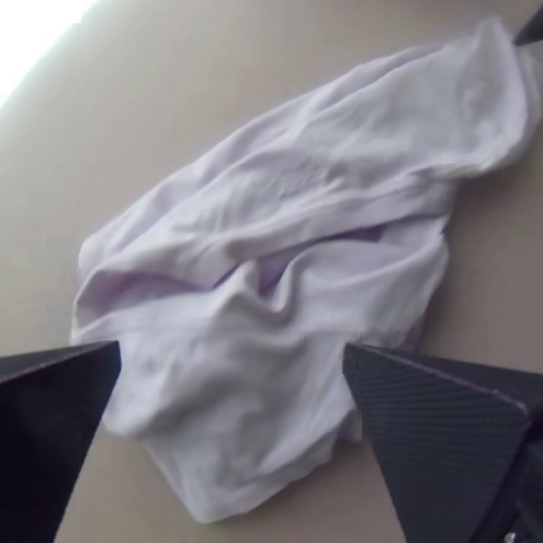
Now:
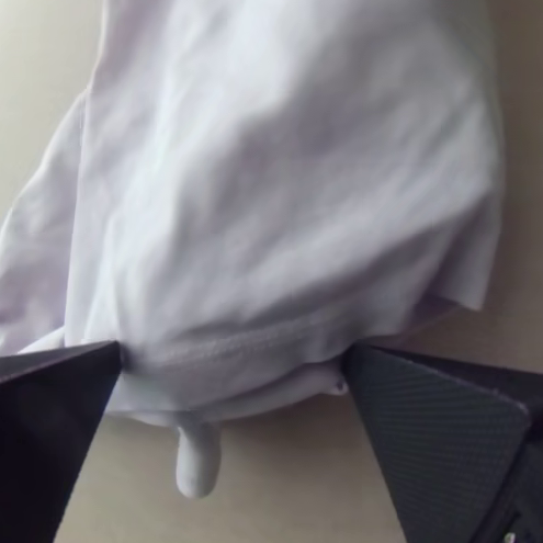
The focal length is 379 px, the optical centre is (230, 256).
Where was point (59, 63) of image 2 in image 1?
[214, 81]
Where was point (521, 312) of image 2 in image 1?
[471, 331]
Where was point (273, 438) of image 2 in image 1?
hidden
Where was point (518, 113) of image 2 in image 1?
[497, 219]
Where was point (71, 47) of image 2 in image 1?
[226, 74]
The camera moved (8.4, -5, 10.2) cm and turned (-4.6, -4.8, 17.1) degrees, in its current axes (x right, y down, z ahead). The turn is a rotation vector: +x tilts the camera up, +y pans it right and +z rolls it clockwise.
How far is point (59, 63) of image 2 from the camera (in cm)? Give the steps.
Same point in image 1: (214, 81)
Lens distortion: too large to triangulate
Estimated depth ≈ 23.3 cm
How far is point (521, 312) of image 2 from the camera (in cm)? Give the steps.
Same point in image 1: (471, 331)
Lens distortion: too large to triangulate
Estimated depth ≈ 14.4 cm
